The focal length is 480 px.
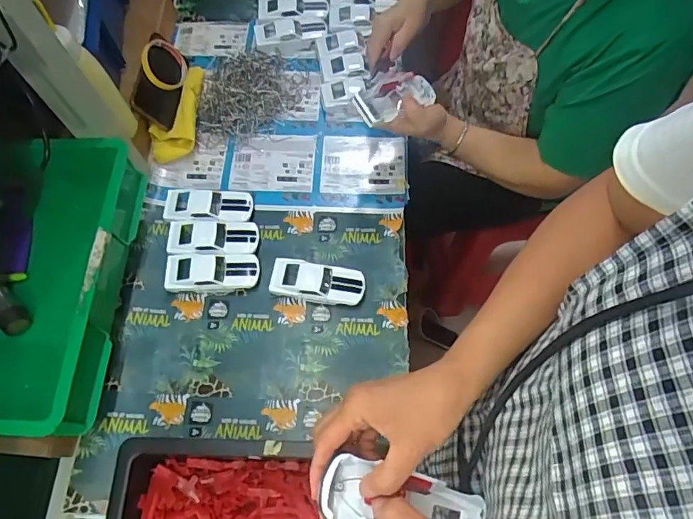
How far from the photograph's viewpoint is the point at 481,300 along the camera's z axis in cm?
136.9

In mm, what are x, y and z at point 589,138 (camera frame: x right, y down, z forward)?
(322, -161, 638)

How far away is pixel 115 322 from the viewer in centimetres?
65.4

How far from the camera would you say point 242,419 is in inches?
24.29

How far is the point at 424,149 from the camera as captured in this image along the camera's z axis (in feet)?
3.10

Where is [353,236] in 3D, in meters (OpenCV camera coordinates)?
(0.010, -0.035, 0.728)

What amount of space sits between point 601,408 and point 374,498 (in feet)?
0.68

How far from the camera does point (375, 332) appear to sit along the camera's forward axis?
664mm

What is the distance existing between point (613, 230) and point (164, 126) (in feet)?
2.18

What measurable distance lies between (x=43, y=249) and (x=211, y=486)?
0.37 meters

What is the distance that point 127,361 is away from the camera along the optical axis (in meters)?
0.64

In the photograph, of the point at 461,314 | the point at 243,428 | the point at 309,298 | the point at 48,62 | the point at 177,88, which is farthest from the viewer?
the point at 461,314

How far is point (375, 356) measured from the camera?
64.9 centimetres

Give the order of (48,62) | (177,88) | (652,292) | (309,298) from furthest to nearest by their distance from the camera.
(177,88) > (309,298) > (48,62) > (652,292)

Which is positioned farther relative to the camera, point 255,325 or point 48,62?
point 255,325

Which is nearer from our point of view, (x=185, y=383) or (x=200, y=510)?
(x=200, y=510)

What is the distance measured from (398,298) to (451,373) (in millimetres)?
327

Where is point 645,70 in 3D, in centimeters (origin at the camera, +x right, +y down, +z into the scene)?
(34.9, -22.1, 56.2)

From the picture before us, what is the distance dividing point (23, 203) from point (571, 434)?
2.329ft

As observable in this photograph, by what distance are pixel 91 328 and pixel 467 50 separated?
27.48 inches

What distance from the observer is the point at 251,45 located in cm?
85.0

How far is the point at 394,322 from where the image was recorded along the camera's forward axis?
669mm

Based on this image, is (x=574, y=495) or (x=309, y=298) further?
(x=309, y=298)
